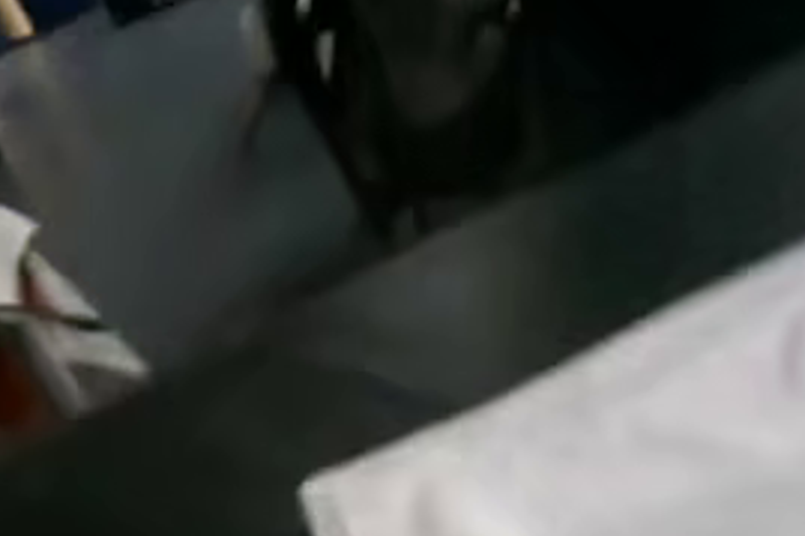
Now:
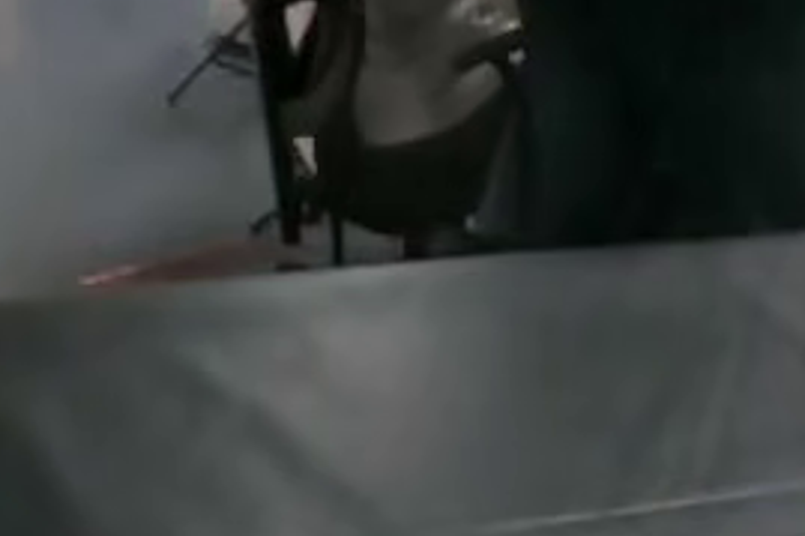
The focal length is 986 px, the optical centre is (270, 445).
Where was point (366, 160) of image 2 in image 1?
[420, 141]
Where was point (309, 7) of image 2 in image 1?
[329, 36]
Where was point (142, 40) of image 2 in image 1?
[202, 107]
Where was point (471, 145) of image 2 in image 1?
[504, 92]
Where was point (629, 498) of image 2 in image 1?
[572, 333]
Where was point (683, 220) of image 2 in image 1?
[695, 86]
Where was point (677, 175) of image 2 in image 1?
[673, 53]
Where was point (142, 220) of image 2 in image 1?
[259, 263]
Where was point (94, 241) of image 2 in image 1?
[226, 297]
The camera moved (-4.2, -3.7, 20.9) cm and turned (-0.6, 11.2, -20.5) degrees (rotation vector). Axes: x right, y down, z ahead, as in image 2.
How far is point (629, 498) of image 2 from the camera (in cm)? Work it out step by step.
Same point in image 1: (572, 333)
Lens distortion: small
With the camera's turn undone = (572, 333) rotated by (0.6, -11.2, 20.5) degrees = (395, 403)
Disparity in x = 395 - 629 = -234 px
Pixels from centre = 395 - 270 = 125 px
Depth = (focal length * move right - pixels from centre * move ahead) / disparity = (986 * (-4.2) - 125 * 20.9) / (-234) = (-4141.2 - 2612.5) / (-234) = -6753.7 / (-234) = 28.9 cm
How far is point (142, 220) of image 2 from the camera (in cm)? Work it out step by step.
Same point in image 1: (259, 263)
Lens distortion: small
With the camera's turn undone = (259, 263) rotated by (0.6, -11.2, 20.5) degrees = (136, 223)
Disparity in x = 136 - 142 = -6 px, too small to triangulate
Depth by eye ~ 239.7 cm
